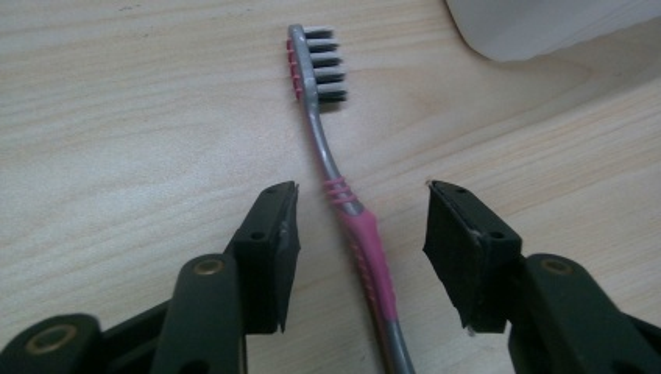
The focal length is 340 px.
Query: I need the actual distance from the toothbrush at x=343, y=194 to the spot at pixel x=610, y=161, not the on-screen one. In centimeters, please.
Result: approx. 12.6 cm
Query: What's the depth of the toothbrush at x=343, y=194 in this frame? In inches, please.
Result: approx. 4.5 in
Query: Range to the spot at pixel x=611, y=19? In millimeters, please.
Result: approx. 119 mm
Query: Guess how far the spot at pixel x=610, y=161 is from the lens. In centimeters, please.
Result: approx. 14.9 cm
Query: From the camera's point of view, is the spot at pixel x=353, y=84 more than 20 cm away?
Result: no
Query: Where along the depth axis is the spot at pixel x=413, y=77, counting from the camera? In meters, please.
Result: approx. 0.134 m
